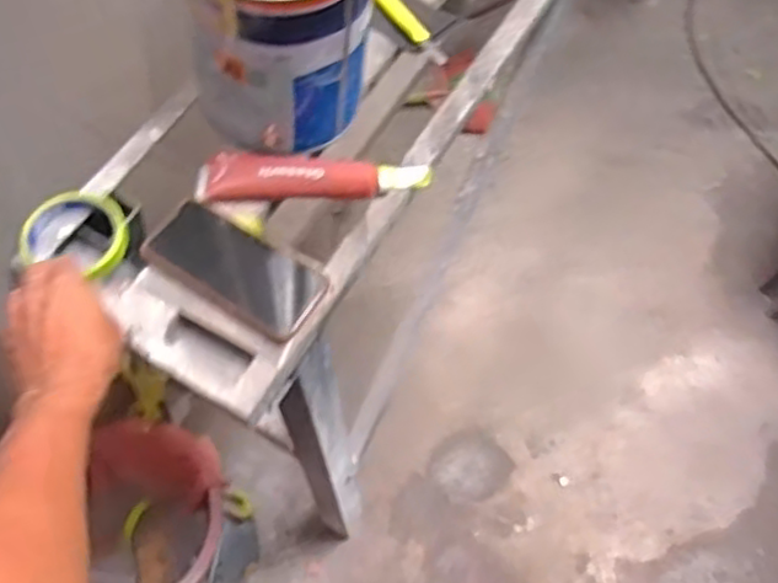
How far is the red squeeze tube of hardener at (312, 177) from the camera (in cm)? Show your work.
Edges: (198, 179), (432, 171)
Actual span ≈ 22.1 cm
Span in pixels = sqrt((432 - 198)^2 + (179 - 171)^2) = 234 px
Focal length ≈ 800 px
Distance from the camera = focal length * actual span / span in pixels = 800 * 22.1 / 234 = 75.6 cm
